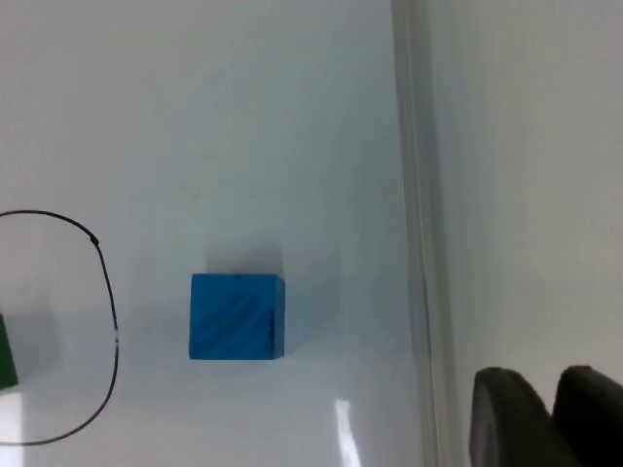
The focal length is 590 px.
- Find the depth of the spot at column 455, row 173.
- 399 millimetres
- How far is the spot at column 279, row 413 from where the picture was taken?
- 377 millimetres
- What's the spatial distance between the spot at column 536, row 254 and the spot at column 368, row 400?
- 144 millimetres
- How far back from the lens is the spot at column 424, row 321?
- 381 millimetres
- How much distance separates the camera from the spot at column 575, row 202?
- 390 millimetres
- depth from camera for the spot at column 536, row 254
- 387 millimetres
